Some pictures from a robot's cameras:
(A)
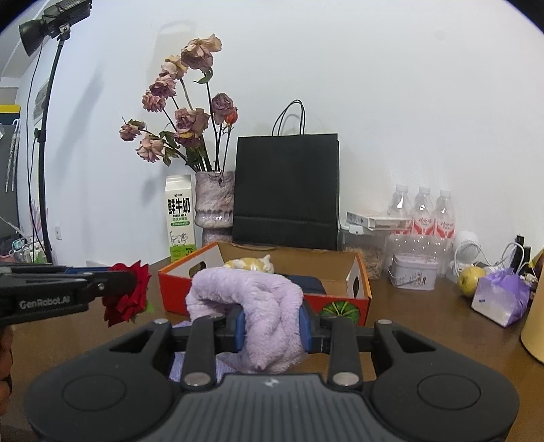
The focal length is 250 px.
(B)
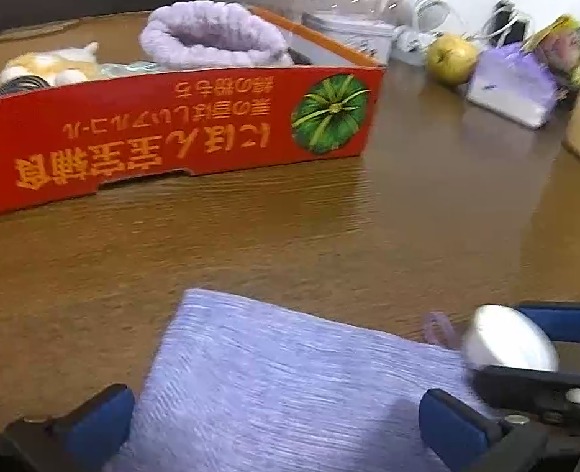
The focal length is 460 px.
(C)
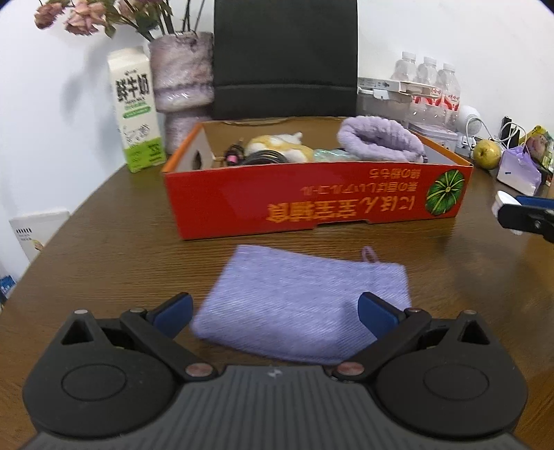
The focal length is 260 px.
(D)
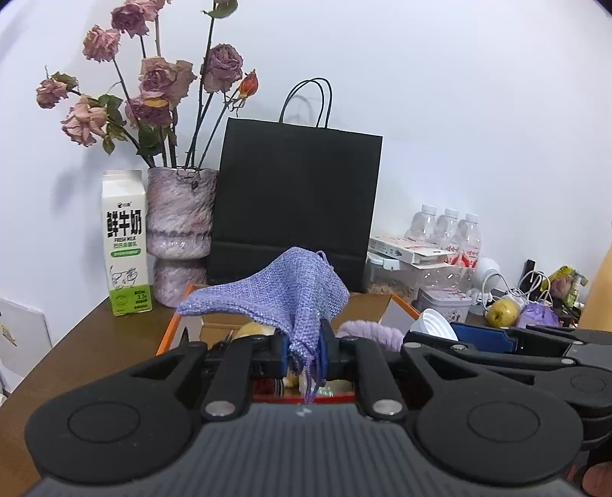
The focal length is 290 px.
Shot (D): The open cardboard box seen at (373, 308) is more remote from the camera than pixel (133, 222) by 8.1 cm.
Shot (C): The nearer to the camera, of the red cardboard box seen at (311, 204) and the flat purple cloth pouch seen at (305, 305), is the flat purple cloth pouch.
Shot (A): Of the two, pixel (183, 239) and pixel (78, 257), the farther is pixel (78, 257).
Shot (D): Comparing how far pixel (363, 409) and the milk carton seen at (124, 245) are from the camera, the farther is the milk carton seen at (124, 245).
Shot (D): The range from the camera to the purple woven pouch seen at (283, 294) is 16.8 cm.
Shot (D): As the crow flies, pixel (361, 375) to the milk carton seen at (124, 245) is 43.1 cm.
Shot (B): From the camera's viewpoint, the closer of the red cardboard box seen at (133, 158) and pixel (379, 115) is the red cardboard box seen at (133, 158).
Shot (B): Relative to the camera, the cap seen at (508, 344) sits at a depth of 17.4 cm.
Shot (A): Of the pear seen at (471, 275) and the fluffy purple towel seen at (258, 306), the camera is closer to the fluffy purple towel.
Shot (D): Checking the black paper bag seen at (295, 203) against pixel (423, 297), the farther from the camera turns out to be pixel (423, 297).
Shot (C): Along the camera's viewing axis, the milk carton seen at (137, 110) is 36.8 cm out.
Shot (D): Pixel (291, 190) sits 44.0 cm from the camera.
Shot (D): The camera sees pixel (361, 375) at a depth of 7.6 cm.
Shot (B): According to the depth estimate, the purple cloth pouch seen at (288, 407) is 15.7 cm from the camera.
